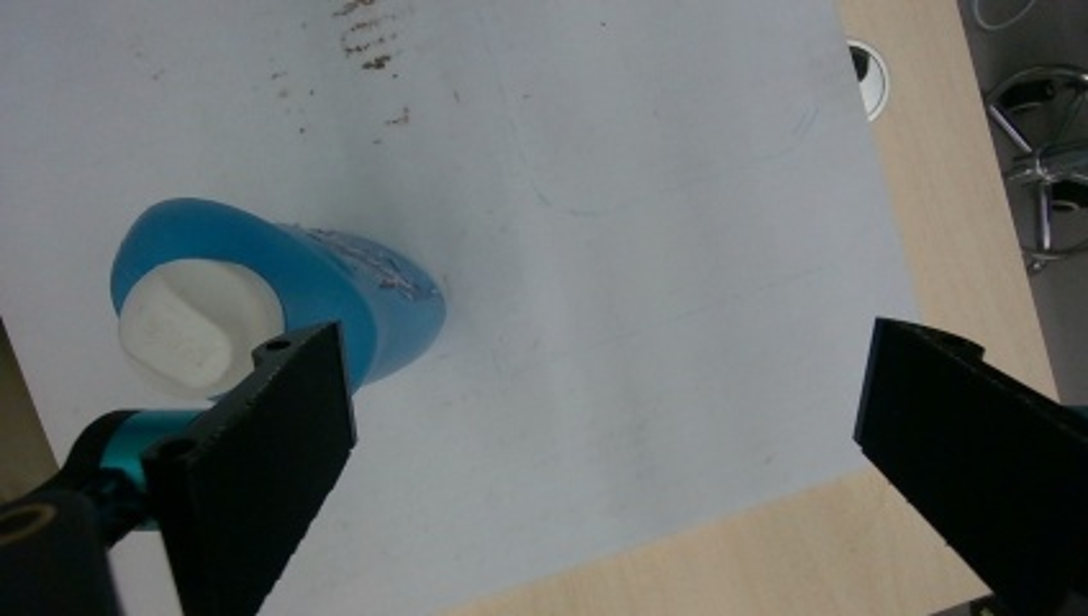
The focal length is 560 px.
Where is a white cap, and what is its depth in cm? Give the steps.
Pixel: (201, 311)
Edge pixels: (145, 375), (250, 270)
Size in pixels = sqrt((250 - 145)^2 + (375 - 270)^2) = 148 px
Physical size ≈ 3.1 cm
Distance from the camera = focal length * physical size / size in pixels = 560 * 3.1 / 148 = 11.7 cm
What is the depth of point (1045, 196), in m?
0.974
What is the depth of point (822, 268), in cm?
33.3
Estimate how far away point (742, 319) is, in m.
0.331
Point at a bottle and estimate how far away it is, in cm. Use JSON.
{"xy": [229, 278], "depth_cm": 12.7}
